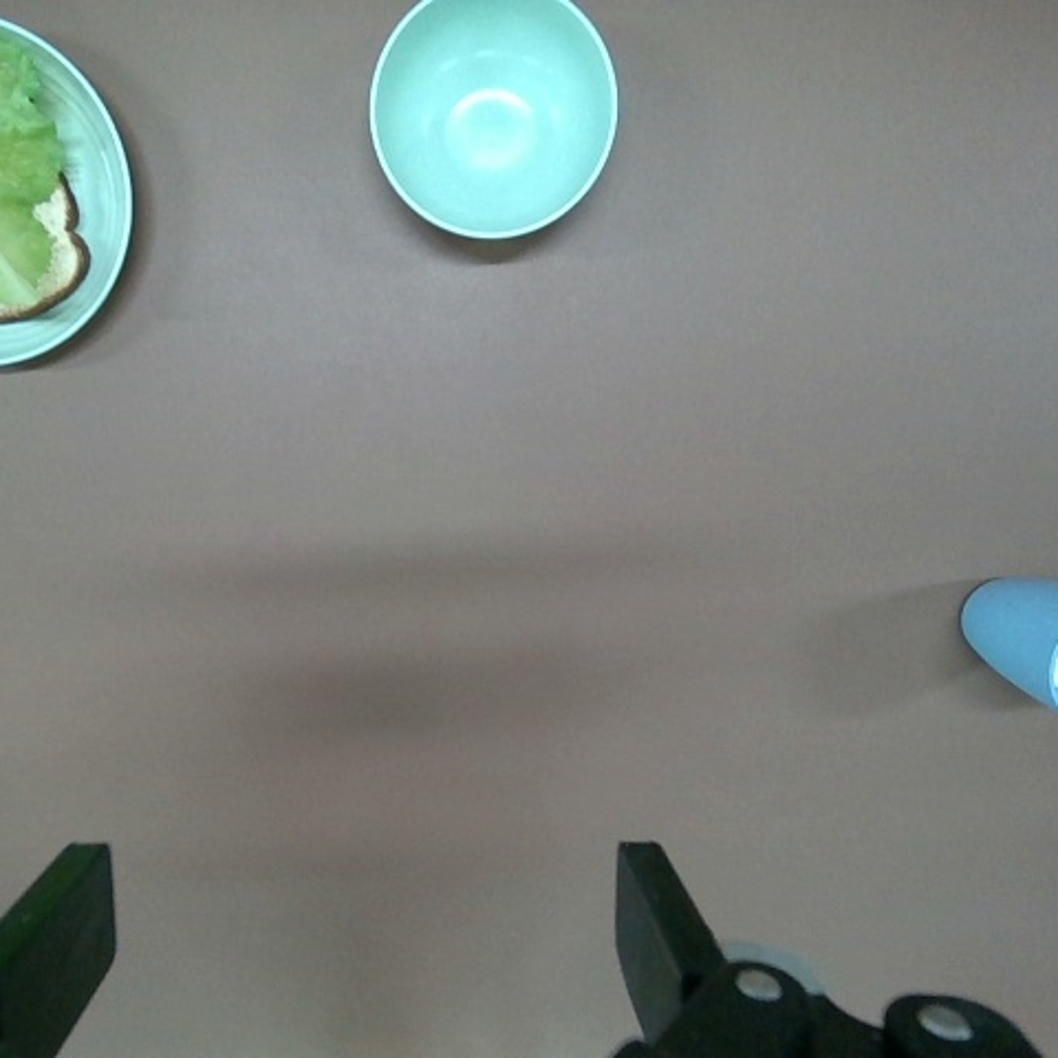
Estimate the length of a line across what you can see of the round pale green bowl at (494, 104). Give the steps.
Physical span ≈ 13.4 cm
Opposite edges: (371, 119), (616, 119)
Span in the image = 616 - 371 = 245 px
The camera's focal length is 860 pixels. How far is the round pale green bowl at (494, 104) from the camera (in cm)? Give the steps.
Distance = focal length × physical span / span in the image = 860 × 13.4 / 245 = 47.0 cm
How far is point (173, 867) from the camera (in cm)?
60.5
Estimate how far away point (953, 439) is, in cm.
54.3
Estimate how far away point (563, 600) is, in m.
0.56
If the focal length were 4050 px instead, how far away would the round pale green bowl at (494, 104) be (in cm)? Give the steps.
Distance = focal length × physical span / span in the image = 4050 × 13.4 / 245 = 221.5 cm
